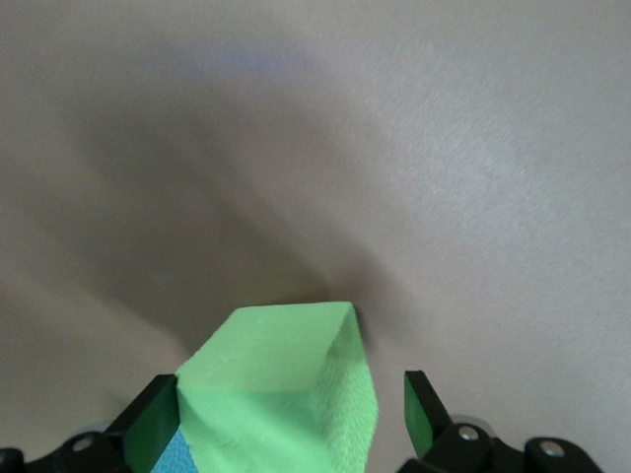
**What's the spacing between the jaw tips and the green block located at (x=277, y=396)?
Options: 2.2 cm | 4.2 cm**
4.2 cm

